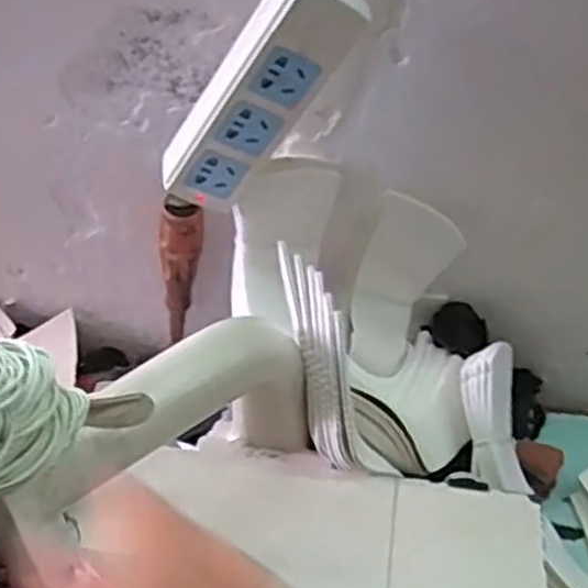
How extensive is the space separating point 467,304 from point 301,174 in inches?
7.44

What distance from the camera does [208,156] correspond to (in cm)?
52.4

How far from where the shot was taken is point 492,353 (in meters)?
0.598

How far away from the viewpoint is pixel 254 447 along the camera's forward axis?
526 mm

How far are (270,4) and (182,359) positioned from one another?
8.07 inches

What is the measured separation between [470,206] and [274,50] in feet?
0.633

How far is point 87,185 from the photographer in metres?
0.628

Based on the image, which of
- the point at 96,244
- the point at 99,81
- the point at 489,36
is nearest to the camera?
the point at 489,36

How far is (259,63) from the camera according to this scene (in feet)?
1.573

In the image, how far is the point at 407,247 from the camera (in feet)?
1.940

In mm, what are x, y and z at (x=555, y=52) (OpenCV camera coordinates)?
(160, -147, 509)

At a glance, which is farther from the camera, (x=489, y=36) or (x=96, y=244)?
(x=96, y=244)

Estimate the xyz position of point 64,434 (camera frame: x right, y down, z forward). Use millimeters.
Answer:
(-95, 58, 337)

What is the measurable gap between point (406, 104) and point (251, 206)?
0.123 m

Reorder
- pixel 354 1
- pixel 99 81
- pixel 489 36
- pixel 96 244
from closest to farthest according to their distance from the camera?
pixel 354 1 < pixel 489 36 < pixel 99 81 < pixel 96 244

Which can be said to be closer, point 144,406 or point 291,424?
point 144,406

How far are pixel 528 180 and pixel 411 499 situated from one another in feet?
0.762

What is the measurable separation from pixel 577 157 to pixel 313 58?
197 mm

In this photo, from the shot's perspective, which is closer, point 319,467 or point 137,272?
point 319,467

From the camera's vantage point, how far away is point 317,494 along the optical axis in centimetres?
49.9

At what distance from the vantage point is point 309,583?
0.444m

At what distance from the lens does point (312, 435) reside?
20.17 inches

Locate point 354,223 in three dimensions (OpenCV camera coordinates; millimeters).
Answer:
(44, -51, 607)
